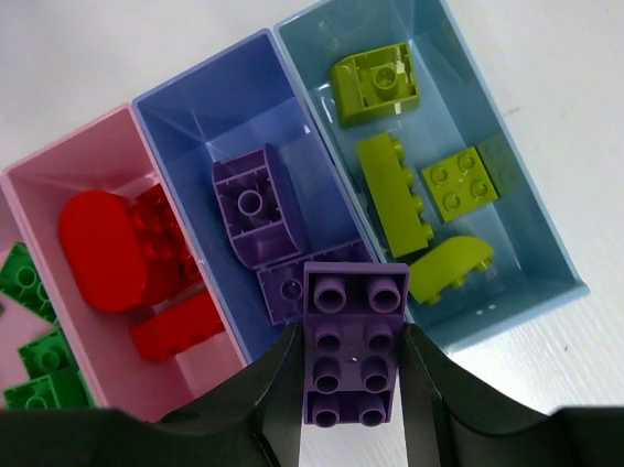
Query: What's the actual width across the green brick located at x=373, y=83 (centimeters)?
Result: ~4.6 cm
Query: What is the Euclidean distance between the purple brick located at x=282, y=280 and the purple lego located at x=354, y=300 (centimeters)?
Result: ~11.8 cm
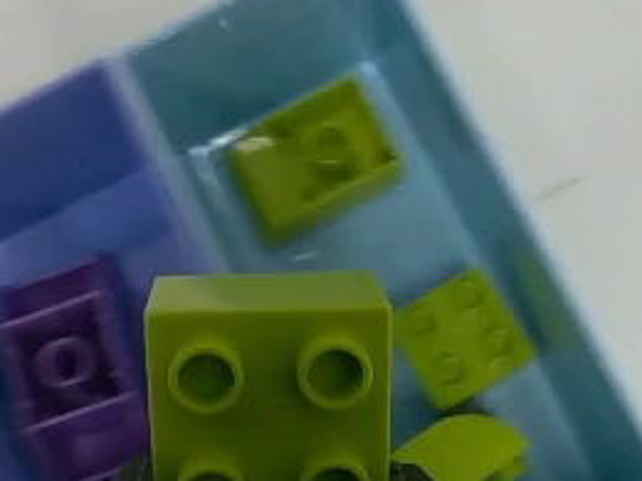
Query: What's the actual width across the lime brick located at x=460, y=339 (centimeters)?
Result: ~3.2 cm
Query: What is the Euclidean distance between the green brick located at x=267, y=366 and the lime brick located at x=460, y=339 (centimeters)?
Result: ~16.0 cm
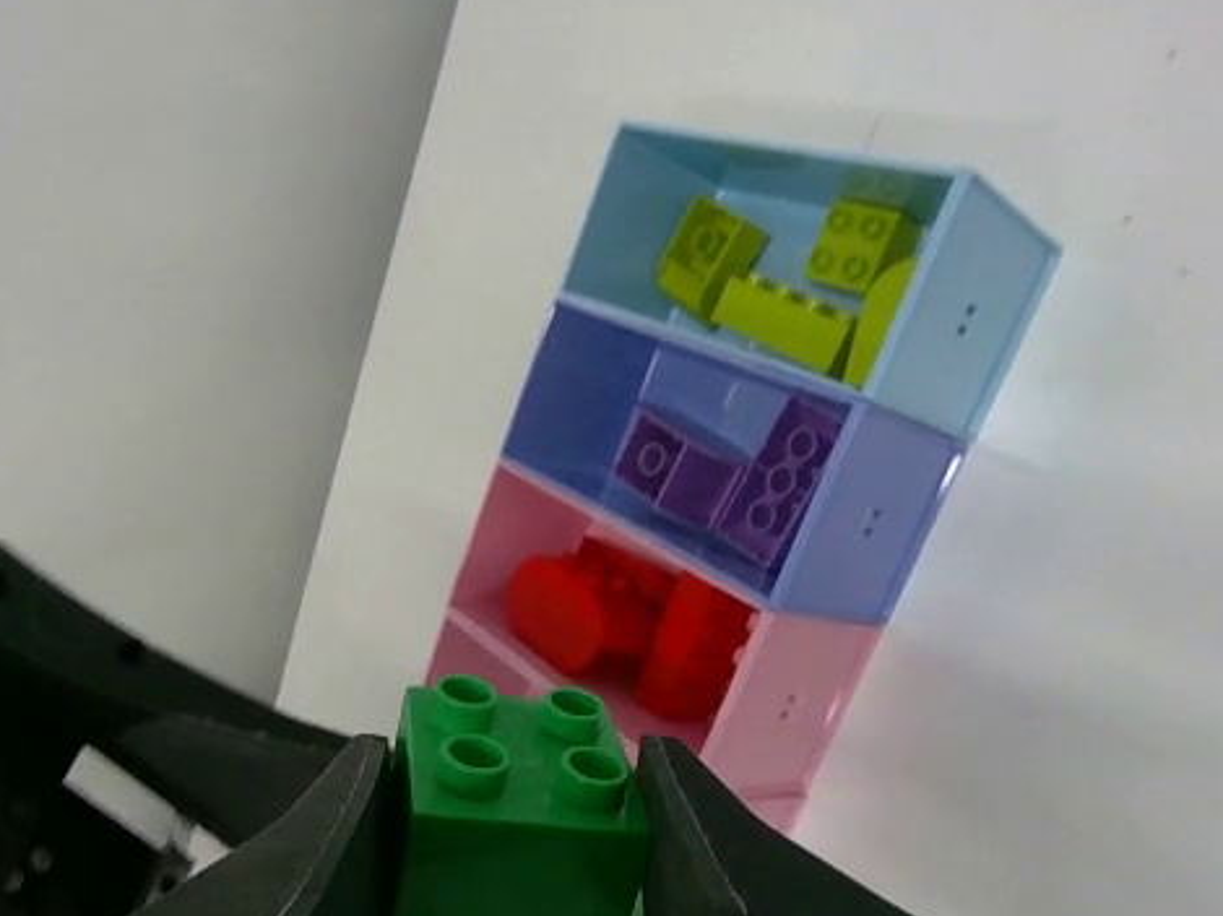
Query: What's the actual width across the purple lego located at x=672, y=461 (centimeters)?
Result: ~3.6 cm
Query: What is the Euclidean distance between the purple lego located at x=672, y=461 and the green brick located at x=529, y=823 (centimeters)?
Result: ~31.9 cm
